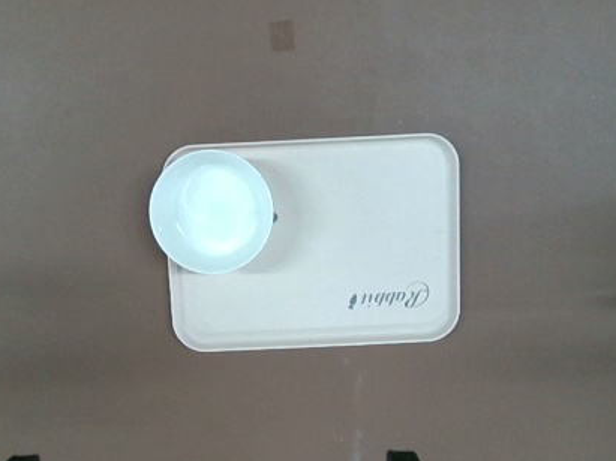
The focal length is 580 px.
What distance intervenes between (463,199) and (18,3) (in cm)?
50.1

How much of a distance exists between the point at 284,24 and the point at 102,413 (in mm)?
460

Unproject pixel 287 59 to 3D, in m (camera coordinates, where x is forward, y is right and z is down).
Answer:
(0.596, -0.022, -0.174)

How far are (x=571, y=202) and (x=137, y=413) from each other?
1.705ft

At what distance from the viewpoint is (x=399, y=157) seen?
615mm

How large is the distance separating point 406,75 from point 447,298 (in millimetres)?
238

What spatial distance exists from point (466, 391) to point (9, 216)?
1.738ft

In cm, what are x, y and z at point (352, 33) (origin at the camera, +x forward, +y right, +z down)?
(59.8, 4.4, -19.9)

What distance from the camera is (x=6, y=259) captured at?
595mm

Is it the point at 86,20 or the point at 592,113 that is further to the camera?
the point at 592,113

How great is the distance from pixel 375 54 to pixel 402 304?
262 millimetres

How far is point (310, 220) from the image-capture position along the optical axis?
2.021ft

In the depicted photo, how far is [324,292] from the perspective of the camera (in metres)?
0.626

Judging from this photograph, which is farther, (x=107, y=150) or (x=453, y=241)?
(x=453, y=241)

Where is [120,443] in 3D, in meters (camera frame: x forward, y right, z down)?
(0.626, -0.210, 0.239)

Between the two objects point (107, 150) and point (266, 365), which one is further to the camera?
point (266, 365)

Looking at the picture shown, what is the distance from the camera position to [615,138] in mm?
632

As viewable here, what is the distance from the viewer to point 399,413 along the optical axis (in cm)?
64.7

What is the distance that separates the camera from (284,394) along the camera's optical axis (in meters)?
0.635

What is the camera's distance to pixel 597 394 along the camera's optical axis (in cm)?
66.2

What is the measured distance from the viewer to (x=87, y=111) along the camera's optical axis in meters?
0.585
